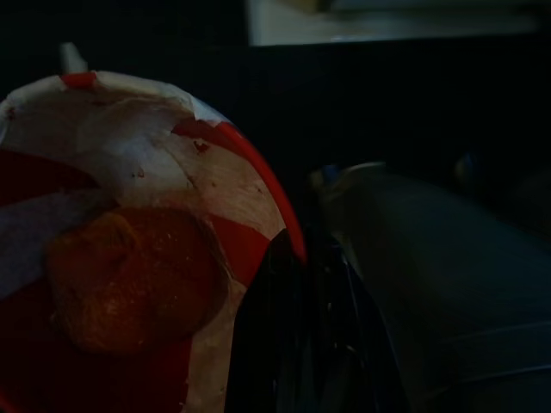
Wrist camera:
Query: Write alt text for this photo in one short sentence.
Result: A dim, close-up view of a red-and-white container with a round, reddish-orange item inside.
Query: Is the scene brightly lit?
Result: No, it's very dark.
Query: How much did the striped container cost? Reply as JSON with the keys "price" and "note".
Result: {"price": null, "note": "The price can't be told from the photo."}
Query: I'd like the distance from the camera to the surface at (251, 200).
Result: Around 5.0 in.
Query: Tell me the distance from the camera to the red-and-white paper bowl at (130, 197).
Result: It's 5.7 in away.
